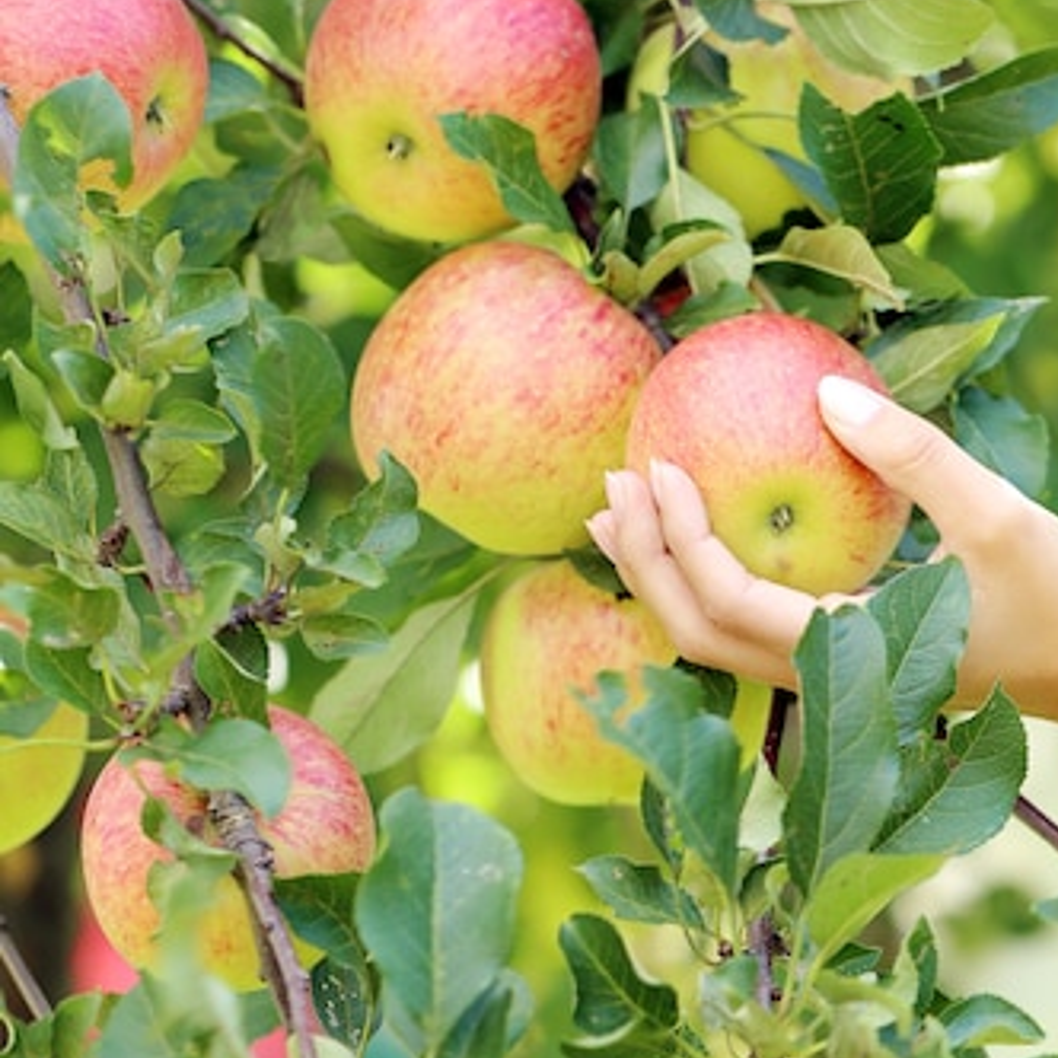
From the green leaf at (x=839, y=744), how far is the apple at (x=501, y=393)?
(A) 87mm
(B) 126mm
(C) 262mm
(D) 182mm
(D) 182mm
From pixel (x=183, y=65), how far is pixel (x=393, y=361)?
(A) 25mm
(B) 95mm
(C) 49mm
(B) 95mm
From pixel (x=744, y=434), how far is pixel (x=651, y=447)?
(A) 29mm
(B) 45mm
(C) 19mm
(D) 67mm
(A) 29mm
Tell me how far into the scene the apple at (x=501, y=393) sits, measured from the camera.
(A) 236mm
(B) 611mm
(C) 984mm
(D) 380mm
(C) 984mm
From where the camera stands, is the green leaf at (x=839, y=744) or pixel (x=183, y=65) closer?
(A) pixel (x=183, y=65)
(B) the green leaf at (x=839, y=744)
(B) the green leaf at (x=839, y=744)
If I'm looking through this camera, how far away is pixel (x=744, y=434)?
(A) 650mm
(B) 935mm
(B) 935mm
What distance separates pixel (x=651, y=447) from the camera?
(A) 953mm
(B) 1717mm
(A) 953mm
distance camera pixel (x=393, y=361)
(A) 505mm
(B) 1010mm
(B) 1010mm
